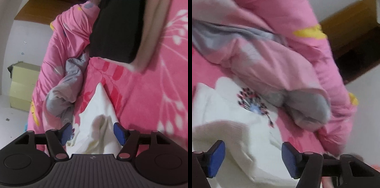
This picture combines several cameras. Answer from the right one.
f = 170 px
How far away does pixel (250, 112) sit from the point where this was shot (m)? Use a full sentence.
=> The distance between the lens and pixel (250, 112) is 0.351 metres.
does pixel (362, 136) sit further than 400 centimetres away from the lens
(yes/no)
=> no
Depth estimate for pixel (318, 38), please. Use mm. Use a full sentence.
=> In this image, the depth of pixel (318, 38) is roughly 511 millimetres.
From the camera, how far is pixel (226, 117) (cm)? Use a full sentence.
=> From where the picture was taken, pixel (226, 117) is about 27.1 centimetres away.
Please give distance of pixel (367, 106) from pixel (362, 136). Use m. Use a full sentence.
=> The distance from pixel (367, 106) to pixel (362, 136) is 0.364 metres.
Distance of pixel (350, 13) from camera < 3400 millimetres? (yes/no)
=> yes
